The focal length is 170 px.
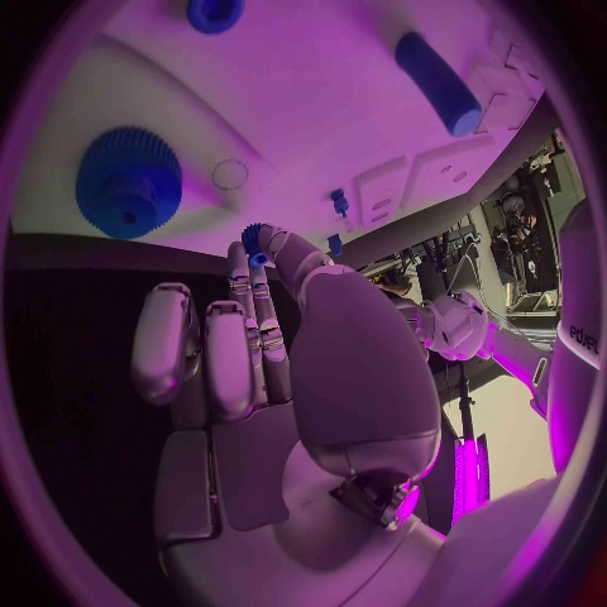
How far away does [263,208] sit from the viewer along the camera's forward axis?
140 millimetres

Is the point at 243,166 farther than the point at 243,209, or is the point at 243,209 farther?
the point at 243,209

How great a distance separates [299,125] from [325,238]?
0.192 meters

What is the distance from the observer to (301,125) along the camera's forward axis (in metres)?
0.072

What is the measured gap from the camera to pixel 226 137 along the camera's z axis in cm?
6.9

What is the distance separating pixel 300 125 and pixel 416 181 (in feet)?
0.489

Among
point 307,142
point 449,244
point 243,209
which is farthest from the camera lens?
point 449,244

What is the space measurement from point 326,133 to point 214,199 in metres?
0.085

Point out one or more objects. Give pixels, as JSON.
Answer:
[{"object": "large blue gear", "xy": [127, 181]}, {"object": "small blue gear", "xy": [253, 237]}]

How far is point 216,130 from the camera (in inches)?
2.46

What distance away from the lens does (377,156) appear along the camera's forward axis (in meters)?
0.112

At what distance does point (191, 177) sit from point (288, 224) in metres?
0.117

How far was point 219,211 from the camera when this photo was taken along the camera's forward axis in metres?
0.122

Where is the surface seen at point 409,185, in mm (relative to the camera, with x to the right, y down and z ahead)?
(129, -111, 157)

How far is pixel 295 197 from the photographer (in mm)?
142

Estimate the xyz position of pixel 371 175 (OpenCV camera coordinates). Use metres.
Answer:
(0.066, -0.094, 0.131)

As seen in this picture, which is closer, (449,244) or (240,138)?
(240,138)

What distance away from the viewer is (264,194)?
124 mm
